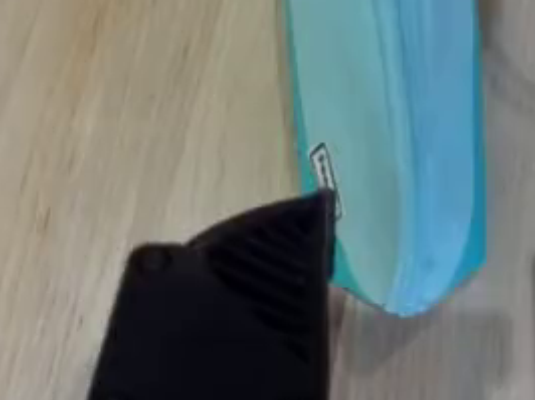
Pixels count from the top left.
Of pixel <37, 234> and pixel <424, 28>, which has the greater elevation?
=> It's pixel <424, 28>.
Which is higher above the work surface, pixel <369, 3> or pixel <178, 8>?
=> Pixel <369, 3> is higher.
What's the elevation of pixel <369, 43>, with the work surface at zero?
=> Its height is 8.1 cm.
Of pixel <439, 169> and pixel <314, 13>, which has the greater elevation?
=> Pixel <439, 169> is higher.
